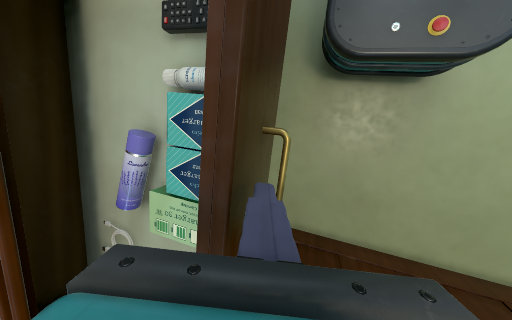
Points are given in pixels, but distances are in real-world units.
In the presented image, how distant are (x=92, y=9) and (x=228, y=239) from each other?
52.9 centimetres

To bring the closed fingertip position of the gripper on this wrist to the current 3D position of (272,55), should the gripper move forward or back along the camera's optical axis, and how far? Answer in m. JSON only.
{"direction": "forward", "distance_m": 0.020}

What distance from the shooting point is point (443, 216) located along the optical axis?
762 millimetres

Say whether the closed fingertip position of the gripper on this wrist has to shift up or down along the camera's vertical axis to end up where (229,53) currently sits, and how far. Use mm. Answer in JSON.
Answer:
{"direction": "up", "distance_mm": 125}

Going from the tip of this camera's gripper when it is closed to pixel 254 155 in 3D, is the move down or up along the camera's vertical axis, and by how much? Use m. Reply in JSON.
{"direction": "up", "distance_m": 0.043}

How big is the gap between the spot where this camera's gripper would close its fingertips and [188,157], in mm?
166

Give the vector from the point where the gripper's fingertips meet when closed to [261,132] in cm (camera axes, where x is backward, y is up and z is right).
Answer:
(-3.1, 7.4, -0.1)

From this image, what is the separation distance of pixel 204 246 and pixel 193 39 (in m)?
0.329

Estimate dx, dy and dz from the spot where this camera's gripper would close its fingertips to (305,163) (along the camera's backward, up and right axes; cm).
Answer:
(-69.5, 2.0, 23.9)

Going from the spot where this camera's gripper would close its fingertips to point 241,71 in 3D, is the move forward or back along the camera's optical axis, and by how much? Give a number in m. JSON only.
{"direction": "back", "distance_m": 0.056}

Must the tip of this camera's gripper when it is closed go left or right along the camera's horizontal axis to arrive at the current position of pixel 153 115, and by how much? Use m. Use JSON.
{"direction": "left", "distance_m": 0.217}

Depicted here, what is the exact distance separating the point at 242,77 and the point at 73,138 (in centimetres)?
52.8

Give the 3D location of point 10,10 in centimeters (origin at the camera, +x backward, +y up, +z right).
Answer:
(-32.7, 27.2, -44.7)

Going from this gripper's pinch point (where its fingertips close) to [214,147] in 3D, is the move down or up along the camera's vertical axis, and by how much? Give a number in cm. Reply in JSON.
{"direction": "up", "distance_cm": 4.9}

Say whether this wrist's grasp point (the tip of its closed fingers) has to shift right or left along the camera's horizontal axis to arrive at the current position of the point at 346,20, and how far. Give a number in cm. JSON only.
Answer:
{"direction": "right", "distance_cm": 25.9}

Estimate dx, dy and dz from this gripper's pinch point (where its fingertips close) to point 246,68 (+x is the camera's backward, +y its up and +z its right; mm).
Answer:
(49, 117, -17)

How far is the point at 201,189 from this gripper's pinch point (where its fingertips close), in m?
0.069

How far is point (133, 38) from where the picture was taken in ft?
1.145

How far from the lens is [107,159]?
426 mm

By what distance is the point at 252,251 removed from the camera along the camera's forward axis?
91mm
